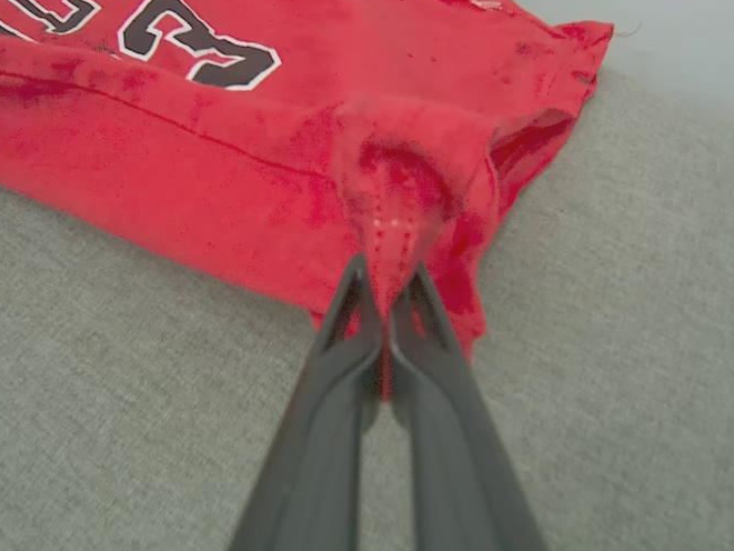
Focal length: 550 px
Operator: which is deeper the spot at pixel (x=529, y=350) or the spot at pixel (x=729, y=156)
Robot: the spot at pixel (x=729, y=156)
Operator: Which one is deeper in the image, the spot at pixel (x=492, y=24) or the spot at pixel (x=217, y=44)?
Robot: the spot at pixel (x=492, y=24)
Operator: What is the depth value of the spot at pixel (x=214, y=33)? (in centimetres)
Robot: 25.8 centimetres
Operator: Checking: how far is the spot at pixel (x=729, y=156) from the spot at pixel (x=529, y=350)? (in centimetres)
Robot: 16.8 centimetres
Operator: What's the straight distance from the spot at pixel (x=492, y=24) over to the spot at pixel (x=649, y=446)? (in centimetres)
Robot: 22.6 centimetres
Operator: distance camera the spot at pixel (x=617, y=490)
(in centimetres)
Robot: 17.5 centimetres
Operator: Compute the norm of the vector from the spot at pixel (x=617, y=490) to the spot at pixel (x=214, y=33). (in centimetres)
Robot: 25.6 centimetres
